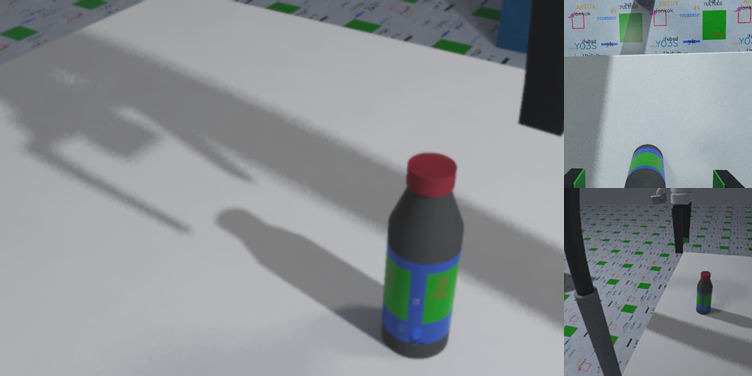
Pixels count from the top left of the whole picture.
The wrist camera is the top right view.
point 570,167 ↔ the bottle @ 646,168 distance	15.8 cm
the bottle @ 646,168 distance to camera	26.3 cm
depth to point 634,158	31.1 cm
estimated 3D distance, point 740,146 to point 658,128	12.9 cm
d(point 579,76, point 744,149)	27.7 cm
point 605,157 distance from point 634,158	6.4 cm
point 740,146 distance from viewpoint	35.3 cm
